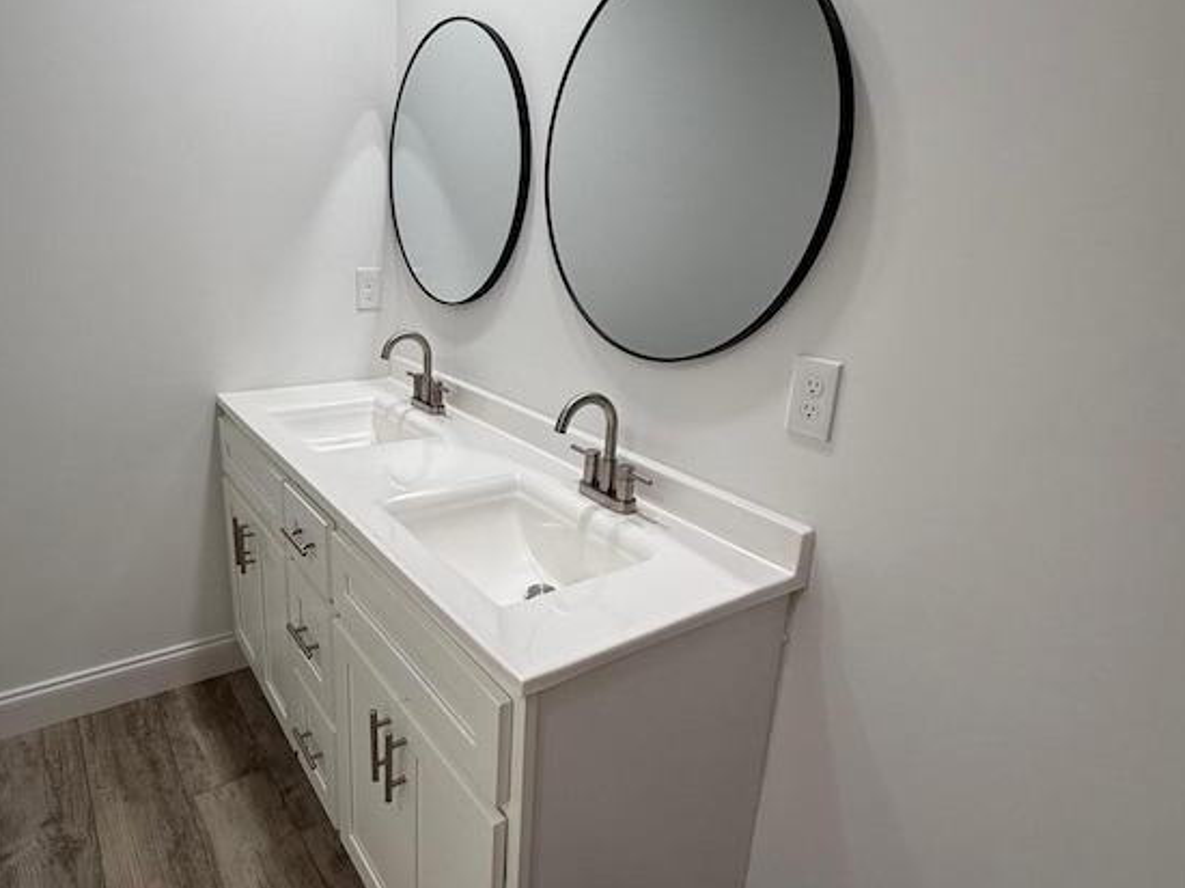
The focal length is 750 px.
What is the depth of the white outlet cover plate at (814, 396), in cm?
116.7
